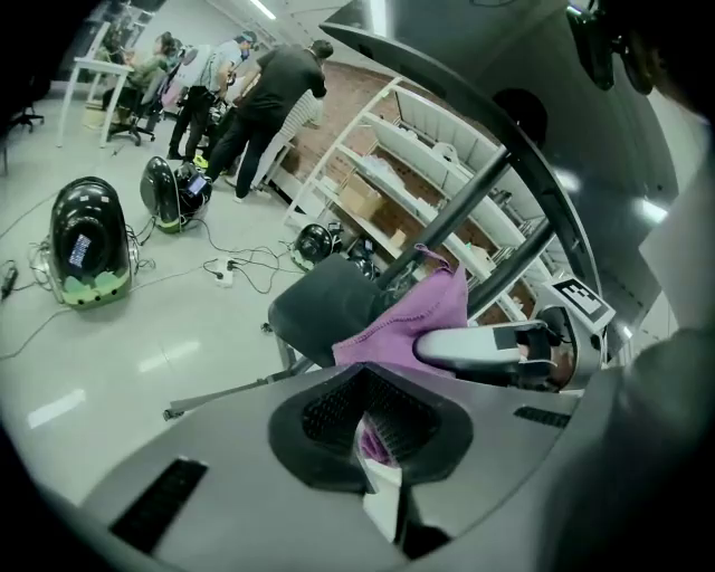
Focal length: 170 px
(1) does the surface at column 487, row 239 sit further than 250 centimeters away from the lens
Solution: No
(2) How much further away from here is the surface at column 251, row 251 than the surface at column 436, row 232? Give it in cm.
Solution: 76.4
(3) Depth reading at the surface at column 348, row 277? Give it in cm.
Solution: 30.2
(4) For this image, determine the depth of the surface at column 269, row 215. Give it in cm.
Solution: 169.3
